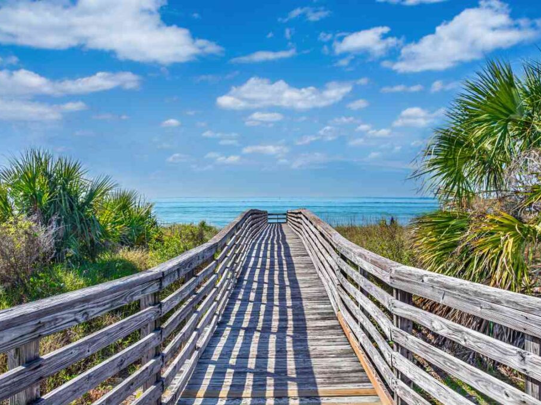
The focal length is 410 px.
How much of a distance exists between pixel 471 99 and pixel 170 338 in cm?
617

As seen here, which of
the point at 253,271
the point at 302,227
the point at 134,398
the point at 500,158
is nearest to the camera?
the point at 134,398

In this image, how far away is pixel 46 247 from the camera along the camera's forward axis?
887 cm

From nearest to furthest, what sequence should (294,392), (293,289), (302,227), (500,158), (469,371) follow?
(469,371), (294,392), (500,158), (293,289), (302,227)

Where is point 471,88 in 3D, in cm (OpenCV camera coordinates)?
(316, -180, 642)

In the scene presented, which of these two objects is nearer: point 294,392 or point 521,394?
point 521,394

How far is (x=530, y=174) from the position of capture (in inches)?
208

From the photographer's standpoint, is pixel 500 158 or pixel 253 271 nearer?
pixel 500 158

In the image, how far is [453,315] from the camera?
5.58 meters

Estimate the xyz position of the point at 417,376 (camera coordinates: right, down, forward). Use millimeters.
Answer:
(1110, 1321, 3102)

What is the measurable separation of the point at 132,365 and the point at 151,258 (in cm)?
516

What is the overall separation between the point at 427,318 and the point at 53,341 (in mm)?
5027

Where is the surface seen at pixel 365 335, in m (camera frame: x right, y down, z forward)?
(1.06, 1.49, 4.60)

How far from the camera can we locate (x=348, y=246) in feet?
17.4

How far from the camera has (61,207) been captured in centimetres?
1009

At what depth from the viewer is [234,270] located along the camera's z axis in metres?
9.24

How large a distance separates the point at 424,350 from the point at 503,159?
167 inches

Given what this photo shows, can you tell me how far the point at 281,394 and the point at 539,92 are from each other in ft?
17.8

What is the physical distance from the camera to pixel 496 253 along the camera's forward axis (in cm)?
507

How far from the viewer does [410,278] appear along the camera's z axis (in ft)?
10.2

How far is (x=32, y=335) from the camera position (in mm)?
1900

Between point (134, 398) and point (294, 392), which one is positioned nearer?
point (294, 392)

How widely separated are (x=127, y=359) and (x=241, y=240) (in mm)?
9802
